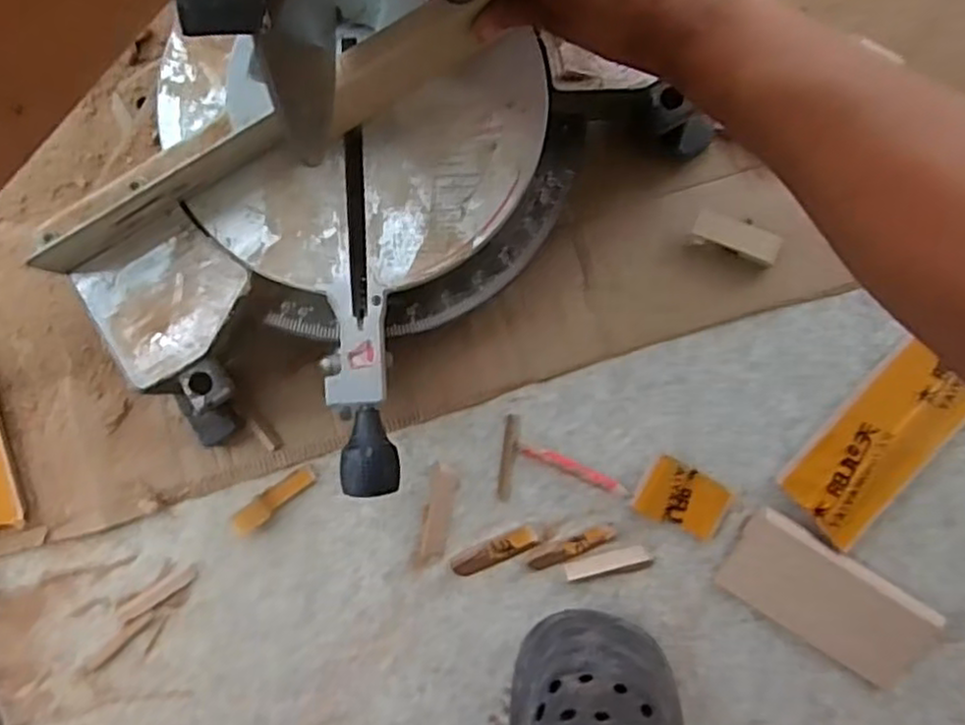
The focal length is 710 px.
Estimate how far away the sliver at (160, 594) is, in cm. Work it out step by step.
Opposite edges: (117, 620), (195, 568)
Real size: about 7.4 cm
Apparent size = sqrt((195 - 117)^2 + (620 - 568)^2) = 94 px
Depth = focal length * real size / apparent size = 710 * 7.4 / 94 = 55.9 cm
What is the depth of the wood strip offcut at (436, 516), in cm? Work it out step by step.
Opposite edges: (446, 465), (426, 565)
Real size: about 8.0 cm
Apparent size = sqrt((446 - 426)^2 + (565 - 465)^2) = 102 px
Depth = focal length * real size / apparent size = 710 * 8.0 / 102 = 55.7 cm
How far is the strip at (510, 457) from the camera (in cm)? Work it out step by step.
Opposite edges: (515, 414), (503, 502)
Real size: about 7.0 cm
Apparent size = sqrt((515 - 503)^2 + (502 - 414)^2) = 89 px
Depth = focal length * real size / apparent size = 710 * 7.0 / 89 = 55.8 cm
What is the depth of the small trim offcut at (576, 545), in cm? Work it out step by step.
Opposite edges: (526, 562), (615, 531)
Real size: about 7.3 cm
Apparent size = sqrt((615 - 526)^2 + (562 - 531)^2) = 94 px
Depth = focal length * real size / apparent size = 710 * 7.3 / 94 = 55.1 cm
